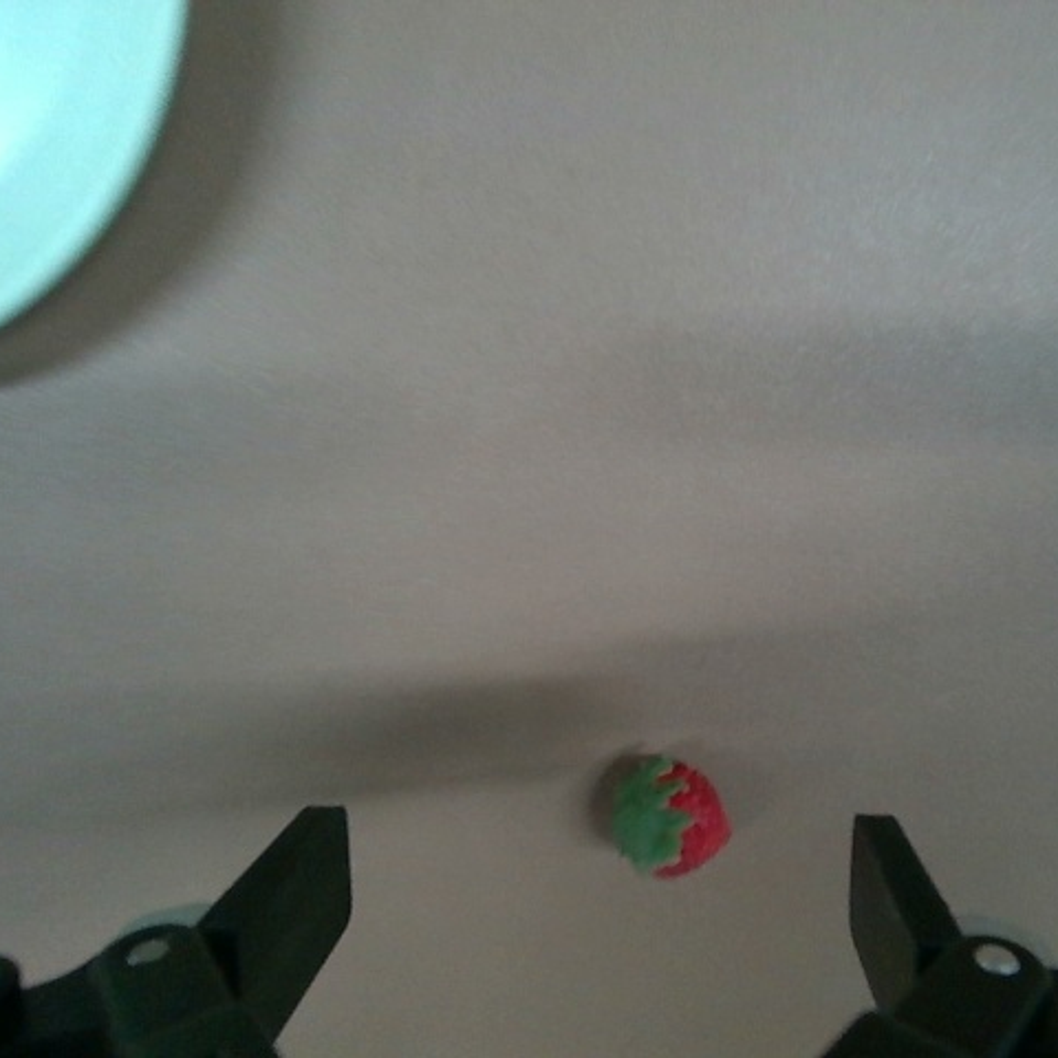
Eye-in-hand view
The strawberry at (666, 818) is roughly 0.037m across.
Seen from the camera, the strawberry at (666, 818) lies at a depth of 0.233m.
